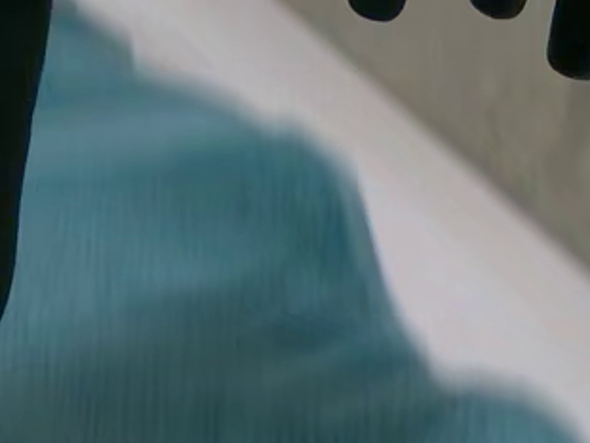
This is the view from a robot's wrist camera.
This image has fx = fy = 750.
The z-distance from the camera to the spot at (556, 204) is 62.6 cm.
The spot at (185, 16) is at a depth of 61.5 cm.
The spot at (552, 200) is at a depth of 62.8 cm.
